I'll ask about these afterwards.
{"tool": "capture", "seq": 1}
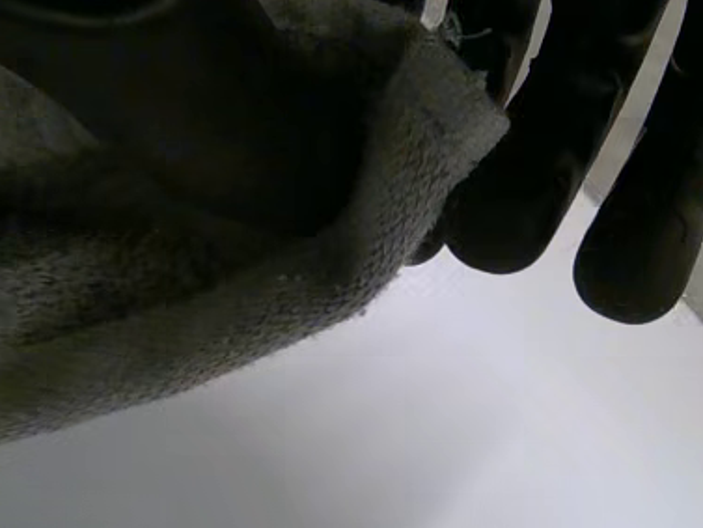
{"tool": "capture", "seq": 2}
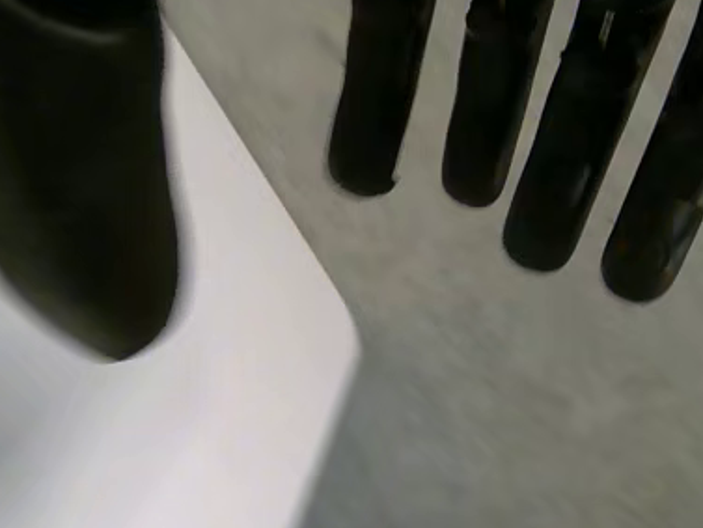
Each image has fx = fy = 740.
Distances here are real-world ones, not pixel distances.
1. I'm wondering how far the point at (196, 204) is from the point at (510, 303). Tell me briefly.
Around 11.6 inches, point to point.
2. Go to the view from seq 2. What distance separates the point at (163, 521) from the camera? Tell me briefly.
Close to 14.3 inches.
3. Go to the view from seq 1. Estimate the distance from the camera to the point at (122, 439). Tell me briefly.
9.7 inches, roughly.
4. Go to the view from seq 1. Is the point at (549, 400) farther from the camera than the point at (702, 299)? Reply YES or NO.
NO
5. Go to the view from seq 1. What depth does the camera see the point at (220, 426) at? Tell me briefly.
It's roughly 10.7 inches from the lens.
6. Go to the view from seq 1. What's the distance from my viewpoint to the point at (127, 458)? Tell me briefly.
The point at (127, 458) sits about 9.5 inches away.
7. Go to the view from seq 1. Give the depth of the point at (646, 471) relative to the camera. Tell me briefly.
Somewhere near 16.5 inches.
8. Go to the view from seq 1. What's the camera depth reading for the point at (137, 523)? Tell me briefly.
The point at (137, 523) sits about 9.0 inches away.
